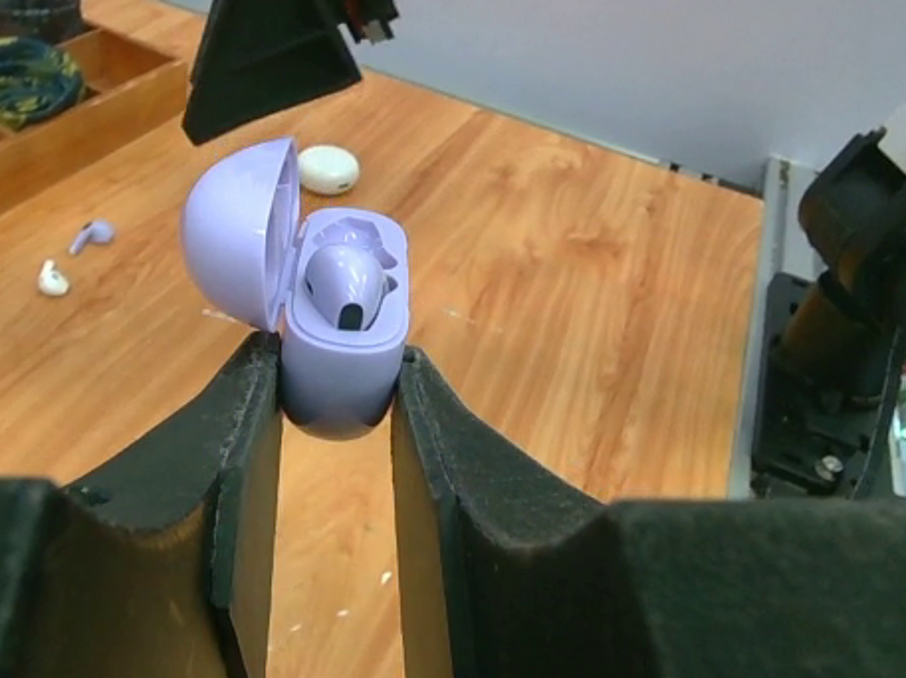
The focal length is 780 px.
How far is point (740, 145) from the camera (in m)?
0.733
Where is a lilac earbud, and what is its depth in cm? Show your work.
Location: (343, 278)
Edges: (344, 244), (344, 330)
Size in the image = 330 - 244 = 86 px
Physical size ≈ 1.4 cm
Distance = focal length × physical size / size in the image = 780 × 1.4 / 86 = 12.7 cm
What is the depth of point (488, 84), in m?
0.818
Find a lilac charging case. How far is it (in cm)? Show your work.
Location: (246, 244)
Edges: (229, 157), (391, 389)
Size in the image = √((391 - 229)² + (389 - 157)²) = 283 px
Physical size ≈ 4.7 cm
Distance = focal length × physical size / size in the image = 780 × 4.7 / 283 = 13.0 cm
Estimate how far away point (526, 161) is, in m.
0.662
